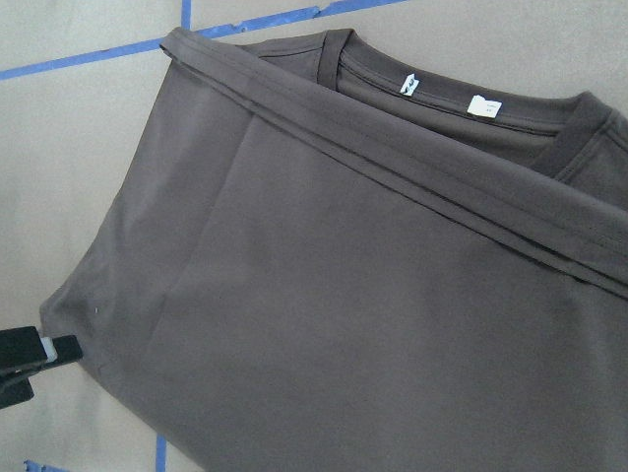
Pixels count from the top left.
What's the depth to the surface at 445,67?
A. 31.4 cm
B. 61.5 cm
A
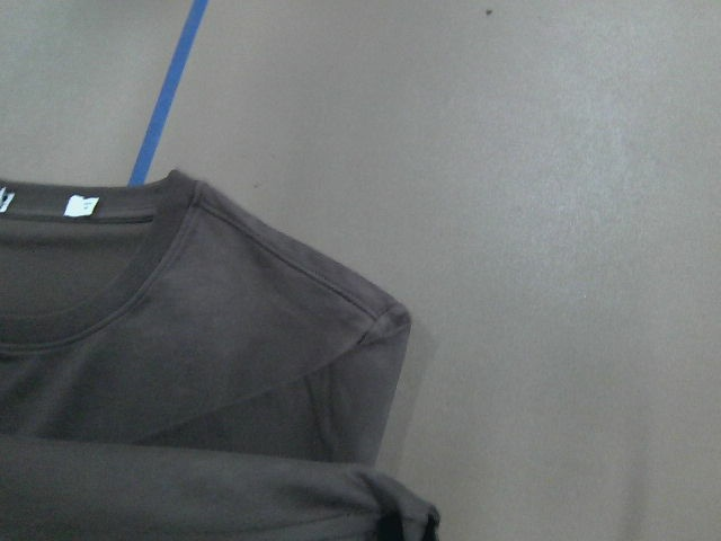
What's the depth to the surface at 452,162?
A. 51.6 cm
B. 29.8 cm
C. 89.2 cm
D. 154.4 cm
B
